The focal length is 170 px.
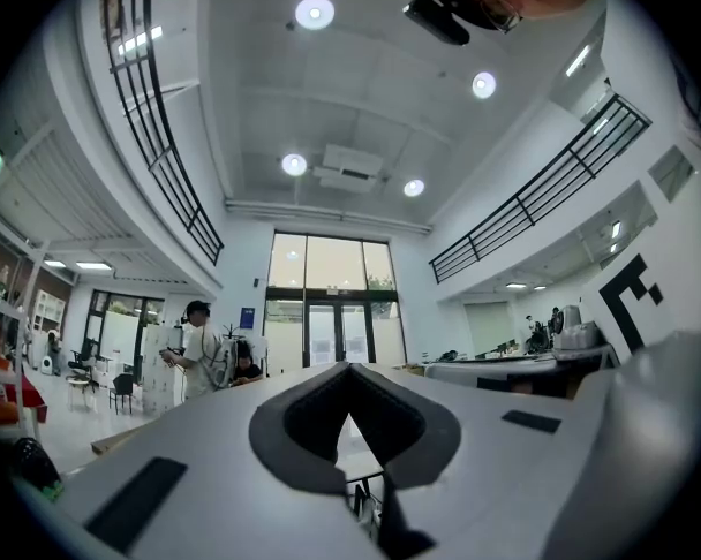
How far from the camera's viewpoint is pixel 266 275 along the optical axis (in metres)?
3.77

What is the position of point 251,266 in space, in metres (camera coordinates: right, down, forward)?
(-2.289, -0.304, 3.705)

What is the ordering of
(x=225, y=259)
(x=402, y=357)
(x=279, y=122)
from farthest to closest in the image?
1. (x=402, y=357)
2. (x=225, y=259)
3. (x=279, y=122)

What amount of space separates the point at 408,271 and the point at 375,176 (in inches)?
105.50

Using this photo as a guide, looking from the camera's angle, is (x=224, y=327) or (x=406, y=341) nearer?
(x=224, y=327)

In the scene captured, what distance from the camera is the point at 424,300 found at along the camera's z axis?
14.880ft

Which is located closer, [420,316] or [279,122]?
[279,122]

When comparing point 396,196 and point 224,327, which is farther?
point 396,196

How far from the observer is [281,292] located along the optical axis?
394.7cm

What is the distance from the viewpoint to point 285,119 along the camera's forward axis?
8.798 ft

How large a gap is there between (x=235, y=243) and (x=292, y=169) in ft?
7.27

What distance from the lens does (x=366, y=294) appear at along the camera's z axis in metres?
4.55

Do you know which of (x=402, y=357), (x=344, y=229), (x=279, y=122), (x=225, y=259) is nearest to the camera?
(x=279, y=122)

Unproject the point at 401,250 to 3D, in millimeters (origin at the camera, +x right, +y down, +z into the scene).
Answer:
(1520, -870, 4995)

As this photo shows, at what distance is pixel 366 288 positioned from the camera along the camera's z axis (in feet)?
15.25

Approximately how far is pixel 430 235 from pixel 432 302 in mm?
2134

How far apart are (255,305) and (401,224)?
4.47 meters

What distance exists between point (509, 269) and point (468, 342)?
8.437 feet

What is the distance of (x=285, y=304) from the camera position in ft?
12.86

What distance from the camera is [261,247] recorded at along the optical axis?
12.952 ft

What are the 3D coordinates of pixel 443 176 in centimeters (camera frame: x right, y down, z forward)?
(254.8, -281.4, 401.4)

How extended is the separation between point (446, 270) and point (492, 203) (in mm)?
2071

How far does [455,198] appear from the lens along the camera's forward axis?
4.24 metres
